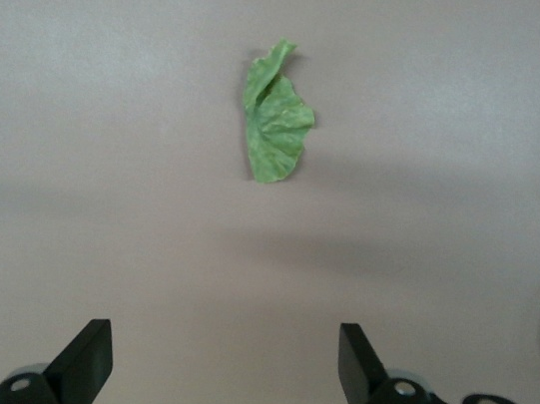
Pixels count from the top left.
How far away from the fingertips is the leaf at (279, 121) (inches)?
The fingertips are 10.8 inches from the leaf at (279, 121).

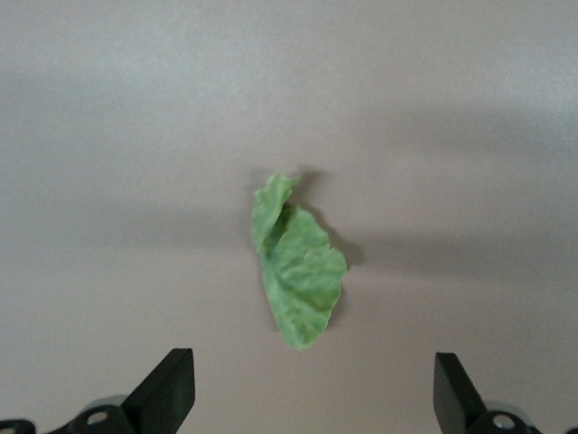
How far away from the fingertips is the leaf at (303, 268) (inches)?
The fingertips are 6.0 inches from the leaf at (303, 268).

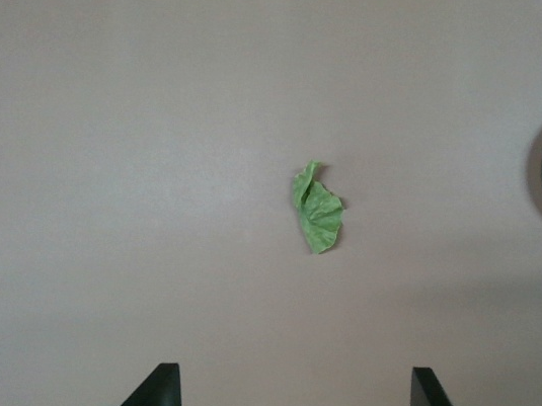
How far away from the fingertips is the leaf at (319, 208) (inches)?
The fingertips are 17.7 inches from the leaf at (319, 208).

